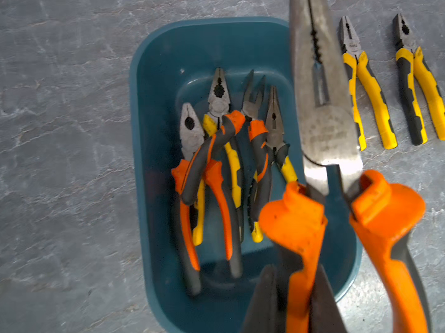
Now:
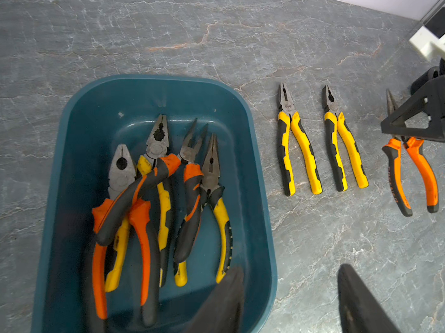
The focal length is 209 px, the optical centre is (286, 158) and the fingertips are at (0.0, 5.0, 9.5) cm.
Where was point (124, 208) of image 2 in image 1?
[201, 168]
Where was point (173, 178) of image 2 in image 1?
[237, 137]
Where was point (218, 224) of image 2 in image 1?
[287, 183]
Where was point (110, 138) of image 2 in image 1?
[174, 97]
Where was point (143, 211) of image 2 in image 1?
[216, 170]
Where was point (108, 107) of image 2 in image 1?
[168, 63]
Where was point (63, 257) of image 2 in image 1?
[157, 215]
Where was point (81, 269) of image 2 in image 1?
[171, 225]
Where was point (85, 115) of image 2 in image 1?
[149, 74]
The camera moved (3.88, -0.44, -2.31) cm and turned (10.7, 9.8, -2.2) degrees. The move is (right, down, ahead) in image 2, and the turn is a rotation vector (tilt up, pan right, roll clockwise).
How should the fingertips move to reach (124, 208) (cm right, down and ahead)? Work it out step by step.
Match in image 1: (201, 168)
Lens distortion: small
Corrected for the turn = (201, 168) rotated by (-10.7, -9.8, 2.2) degrees = (151, 206)
Disparity in x = 151 - 124 = 27 px
Pixels from centre = 151 - 286 = -135 px
Depth = (focal length * move right - pixels from centre * move ahead) / disparity = (209 * 3.88 - (-135) * (-2.31)) / 27 = (810.92 - 311.85) / 27 = 499.07 / 27 = 18.5 cm
Right of the camera ~ -14.4 cm
Down from the camera ~ 4.1 cm
Offset = (right, down, depth) - fingertips = (-14.4, 4.1, 18.5) - (0.0, 5.0, 9.5) = (-14.4, -0.9, 9.0) cm
Between the fingers? no
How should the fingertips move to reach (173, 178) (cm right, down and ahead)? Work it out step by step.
Match in image 1: (237, 137)
Lens distortion: small
Corrected for the turn = (237, 137) rotated by (-10.7, -9.8, 2.2) degrees = (198, 173)
Disparity in x = 198 - 173 = 25 px
Pixels from centre = 198 - 286 = -88 px
Depth = (focal length * move right - pixels from centre * move ahead) / disparity = (209 * 3.88 - (-88) * (-2.31)) / 25 = (810.92 - 203.28) / 25 = 607.64 / 25 = 24.3 cm
Right of the camera = (x - centre x) * depth / focal length = (173 - 286) * 24.3 / 209 = -13.1 cm
Down from the camera = (y - centre y) * depth / focal length = (178 - 158) * 24.3 / 209 = 2.3 cm
Offset = (right, down, depth) - fingertips = (-13.1, 2.3, 24.3) - (0.0, 5.0, 9.5) = (-13.1, -2.7, 14.8) cm
Between the fingers? no
